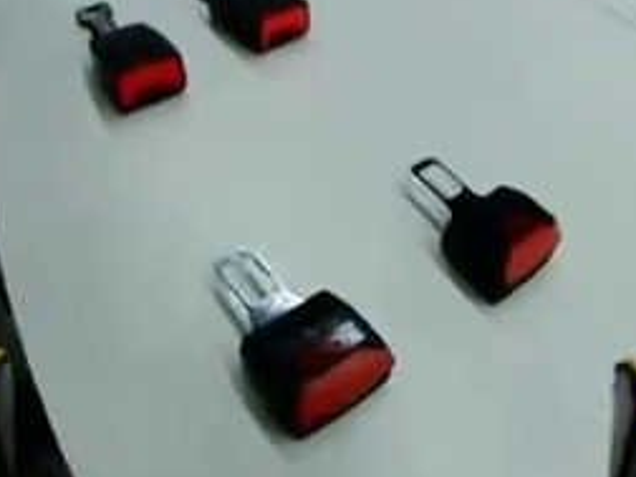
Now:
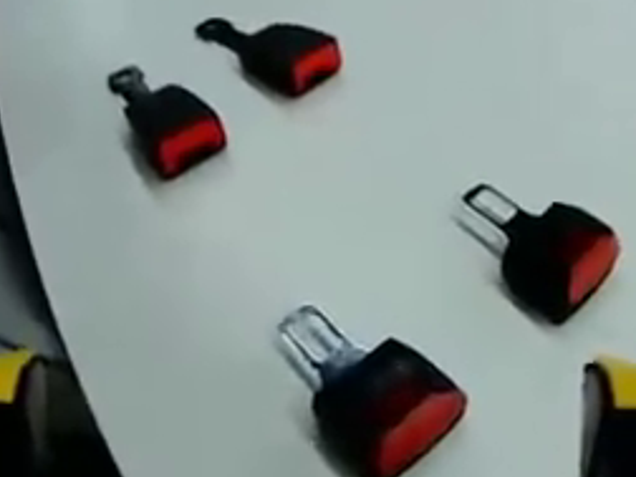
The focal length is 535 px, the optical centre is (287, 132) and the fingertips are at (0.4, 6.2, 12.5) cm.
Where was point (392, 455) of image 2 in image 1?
[315, 407]
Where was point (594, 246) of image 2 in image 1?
[535, 231]
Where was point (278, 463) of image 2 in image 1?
[201, 407]
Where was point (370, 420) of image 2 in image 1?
[296, 370]
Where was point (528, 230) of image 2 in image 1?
[472, 208]
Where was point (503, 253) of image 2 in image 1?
[444, 227]
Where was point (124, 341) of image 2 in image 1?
[60, 267]
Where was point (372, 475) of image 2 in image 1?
[292, 426]
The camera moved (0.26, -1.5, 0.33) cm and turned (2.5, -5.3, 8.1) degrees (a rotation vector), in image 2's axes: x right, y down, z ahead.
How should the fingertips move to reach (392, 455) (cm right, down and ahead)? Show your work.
Match in image 1: (315, 407)
Lens distortion: too large to triangulate
Depth ≈ 17.3 cm
Right of the camera ≈ 4.0 cm
Down from the camera ≈ 12.2 cm
Offset = (right, down, depth) - fingertips = (4.0, 12.2, 17.3) - (0.4, 6.2, 12.5) = (3.6, 6.0, 4.8) cm
Would the fingertips close on that exact spot? no
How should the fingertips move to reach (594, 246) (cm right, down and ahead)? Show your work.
Match in image 1: (535, 231)
Lens distortion: too large to triangulate
Depth ≈ 21.9 cm
Right of the camera ≈ 14.5 cm
Down from the camera ≈ 5.4 cm
Offset = (right, down, depth) - fingertips = (14.5, 5.4, 21.9) - (0.4, 6.2, 12.5) = (14.1, -0.8, 9.4) cm
Would the fingertips close on that exact spot? no
